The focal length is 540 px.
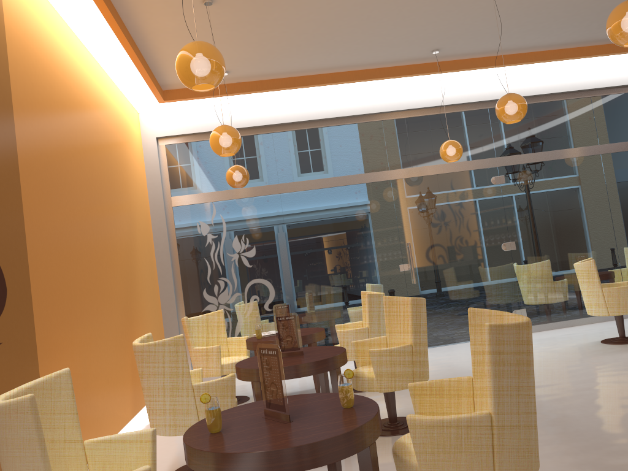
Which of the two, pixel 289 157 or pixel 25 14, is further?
pixel 289 157

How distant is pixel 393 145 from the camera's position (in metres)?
8.04

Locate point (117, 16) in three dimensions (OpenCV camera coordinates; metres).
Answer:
(-1.86, -2.06, 5.13)

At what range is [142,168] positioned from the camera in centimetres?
748

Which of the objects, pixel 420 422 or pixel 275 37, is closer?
pixel 420 422

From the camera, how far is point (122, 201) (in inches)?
244

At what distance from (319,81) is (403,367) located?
4.66 metres

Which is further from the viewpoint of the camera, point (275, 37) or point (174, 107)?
point (174, 107)

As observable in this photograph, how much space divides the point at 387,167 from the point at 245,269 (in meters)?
2.56

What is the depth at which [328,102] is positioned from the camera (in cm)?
793

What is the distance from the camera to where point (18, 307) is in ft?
11.0

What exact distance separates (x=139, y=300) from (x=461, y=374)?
3.74 meters

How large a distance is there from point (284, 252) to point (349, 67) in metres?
2.72

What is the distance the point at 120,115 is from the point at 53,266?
3.18 meters

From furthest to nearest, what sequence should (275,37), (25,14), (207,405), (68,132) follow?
1. (275,37)
2. (68,132)
3. (25,14)
4. (207,405)

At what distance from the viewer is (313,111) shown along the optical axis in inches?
311

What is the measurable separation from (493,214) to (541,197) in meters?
0.80

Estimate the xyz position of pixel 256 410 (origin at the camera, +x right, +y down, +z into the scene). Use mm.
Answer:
(-278, 849, 2638)

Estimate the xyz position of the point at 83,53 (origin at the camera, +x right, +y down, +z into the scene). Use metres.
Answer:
(-2.29, -1.81, 5.40)

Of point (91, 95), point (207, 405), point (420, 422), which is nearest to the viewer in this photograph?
point (420, 422)

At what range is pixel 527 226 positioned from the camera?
26.6ft

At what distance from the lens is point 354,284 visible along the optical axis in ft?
25.7

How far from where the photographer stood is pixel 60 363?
386 cm
